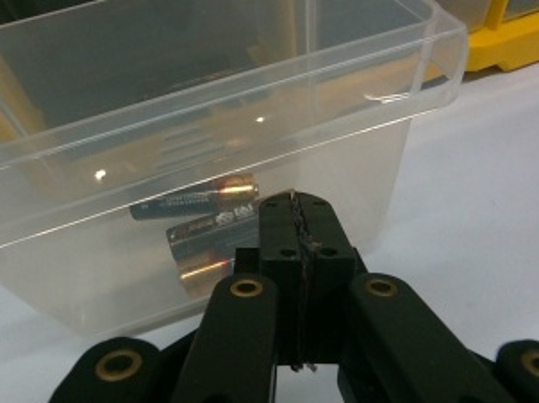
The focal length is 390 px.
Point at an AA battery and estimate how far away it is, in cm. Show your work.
Location: (216, 195)
Opposite edges: (132, 217), (256, 185)
Apparent span = √((256 - 132)² + (217 - 185)²) = 128 px
Real span ≈ 3.2 cm
Depth = focal length · real span / apparent span = 390 · 3.2 / 128 = 9.8 cm
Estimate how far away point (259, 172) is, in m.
0.097
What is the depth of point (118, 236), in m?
0.095
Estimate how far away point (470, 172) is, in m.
0.181
